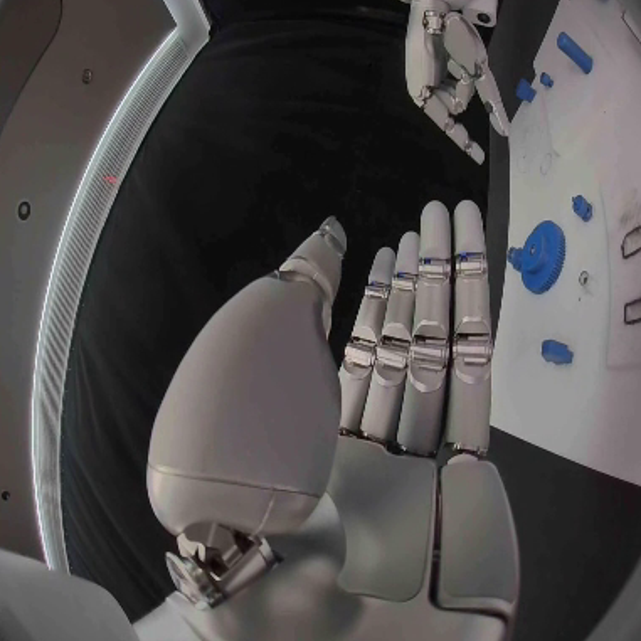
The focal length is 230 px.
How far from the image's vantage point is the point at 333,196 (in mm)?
641

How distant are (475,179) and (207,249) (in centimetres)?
90.1

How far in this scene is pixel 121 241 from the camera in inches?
29.24

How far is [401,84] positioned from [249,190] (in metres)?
0.676

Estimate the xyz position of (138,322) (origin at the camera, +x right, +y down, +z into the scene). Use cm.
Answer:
(-64.6, 1.4, 66.6)

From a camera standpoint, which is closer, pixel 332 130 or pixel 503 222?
pixel 503 222

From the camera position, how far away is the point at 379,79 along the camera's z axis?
688mm

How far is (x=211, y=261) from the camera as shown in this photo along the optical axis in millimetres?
653

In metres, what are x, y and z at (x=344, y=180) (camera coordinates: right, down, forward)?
(0.073, -0.339, 0.645)

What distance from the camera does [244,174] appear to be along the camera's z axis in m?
0.684

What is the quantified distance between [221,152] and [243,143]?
9.0 cm

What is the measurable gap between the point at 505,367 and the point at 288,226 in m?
0.591

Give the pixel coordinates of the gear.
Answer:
(540,256)

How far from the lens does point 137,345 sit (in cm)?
65.2

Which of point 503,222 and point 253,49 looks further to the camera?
point 253,49

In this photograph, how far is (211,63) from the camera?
0.846 meters

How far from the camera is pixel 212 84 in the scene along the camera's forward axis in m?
0.802

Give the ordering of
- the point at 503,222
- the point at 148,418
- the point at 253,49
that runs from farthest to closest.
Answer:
the point at 253,49 > the point at 148,418 > the point at 503,222
